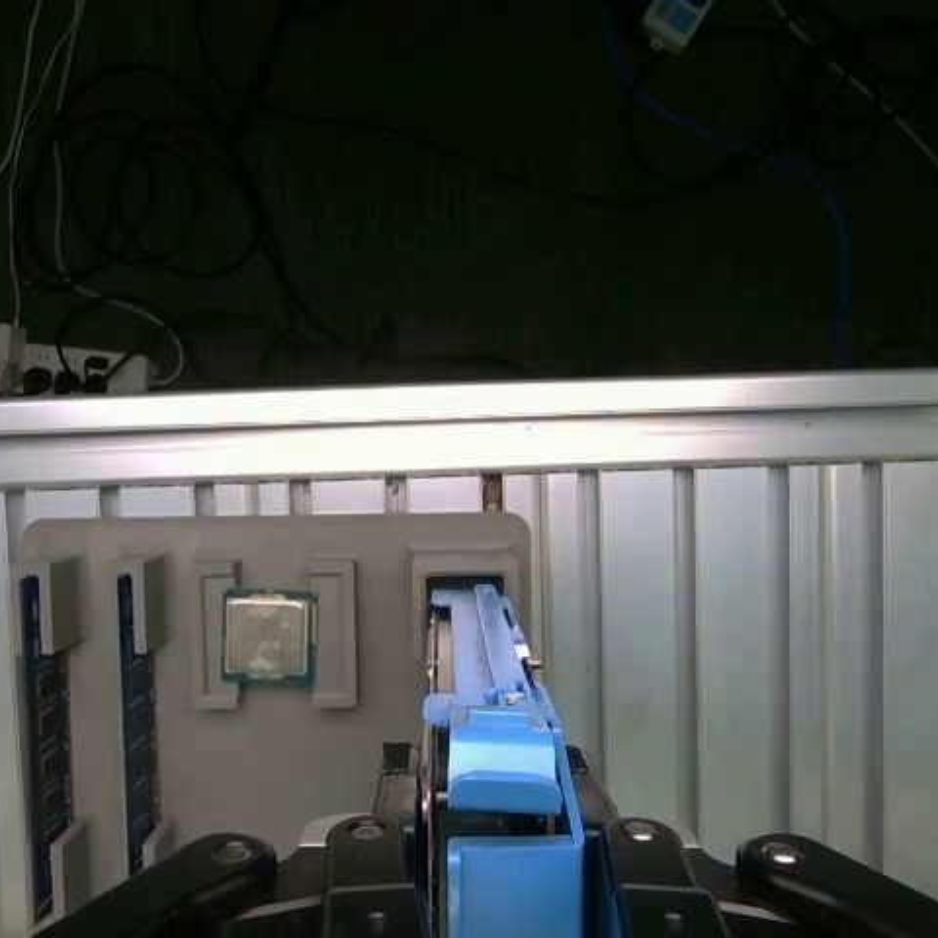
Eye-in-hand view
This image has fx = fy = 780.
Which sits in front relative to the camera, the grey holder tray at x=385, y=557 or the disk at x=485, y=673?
the disk
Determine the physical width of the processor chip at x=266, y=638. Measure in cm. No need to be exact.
4 centimetres
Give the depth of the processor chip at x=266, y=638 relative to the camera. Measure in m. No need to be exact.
0.30 metres
